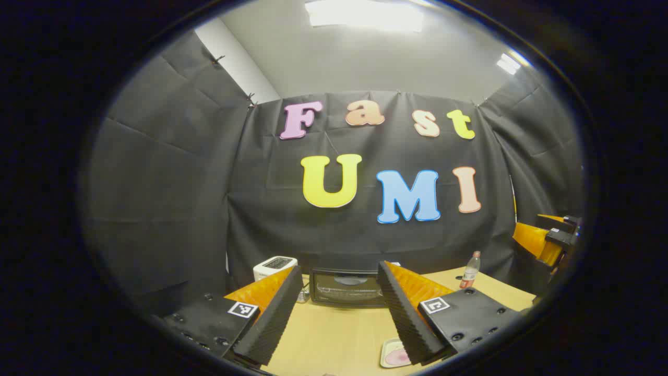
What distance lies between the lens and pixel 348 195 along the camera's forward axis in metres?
0.887

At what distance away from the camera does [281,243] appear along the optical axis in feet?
2.912

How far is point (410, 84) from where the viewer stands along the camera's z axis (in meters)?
1.957

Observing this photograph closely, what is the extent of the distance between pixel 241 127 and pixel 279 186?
704mm

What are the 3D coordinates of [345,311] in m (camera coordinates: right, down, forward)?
(0.044, 0.520, 0.478)

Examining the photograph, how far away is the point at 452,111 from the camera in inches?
36.83

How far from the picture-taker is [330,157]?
38.29 inches

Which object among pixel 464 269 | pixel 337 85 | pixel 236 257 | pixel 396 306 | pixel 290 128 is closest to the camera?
pixel 396 306

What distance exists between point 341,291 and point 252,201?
757 mm

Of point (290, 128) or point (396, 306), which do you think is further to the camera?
point (290, 128)

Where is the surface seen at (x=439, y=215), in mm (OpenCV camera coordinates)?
(582, 156, 786)

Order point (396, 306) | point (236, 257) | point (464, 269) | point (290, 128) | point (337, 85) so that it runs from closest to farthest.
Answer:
point (396, 306)
point (464, 269)
point (236, 257)
point (290, 128)
point (337, 85)

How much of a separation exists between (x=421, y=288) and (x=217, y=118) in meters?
1.374

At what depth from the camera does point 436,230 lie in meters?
0.772

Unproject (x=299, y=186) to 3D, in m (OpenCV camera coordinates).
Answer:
(-0.200, -0.029, 0.944)

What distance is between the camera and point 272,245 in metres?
0.895

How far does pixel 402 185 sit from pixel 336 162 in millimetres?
405

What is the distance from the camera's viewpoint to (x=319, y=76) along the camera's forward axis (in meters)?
2.177

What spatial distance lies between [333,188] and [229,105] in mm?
1150

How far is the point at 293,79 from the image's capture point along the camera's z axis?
226.0 cm

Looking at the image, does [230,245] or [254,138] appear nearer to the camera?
[230,245]

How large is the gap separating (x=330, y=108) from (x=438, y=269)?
1.398 metres

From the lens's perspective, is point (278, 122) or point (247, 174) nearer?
point (247, 174)
